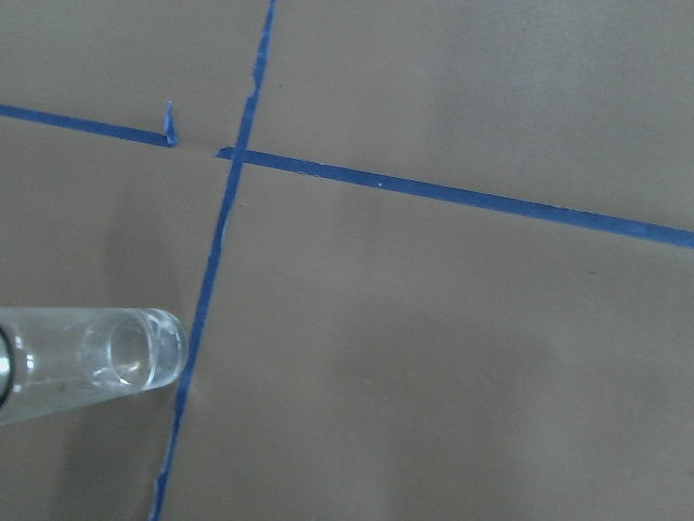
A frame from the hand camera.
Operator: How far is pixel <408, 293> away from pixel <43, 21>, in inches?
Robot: 15.8 in
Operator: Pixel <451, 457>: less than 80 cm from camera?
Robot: Yes
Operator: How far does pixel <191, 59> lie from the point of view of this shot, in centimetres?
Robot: 40.4 cm
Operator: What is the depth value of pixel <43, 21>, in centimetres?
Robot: 44.3 cm
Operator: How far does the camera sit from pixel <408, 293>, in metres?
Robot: 0.350 m
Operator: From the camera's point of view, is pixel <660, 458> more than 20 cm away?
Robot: Yes
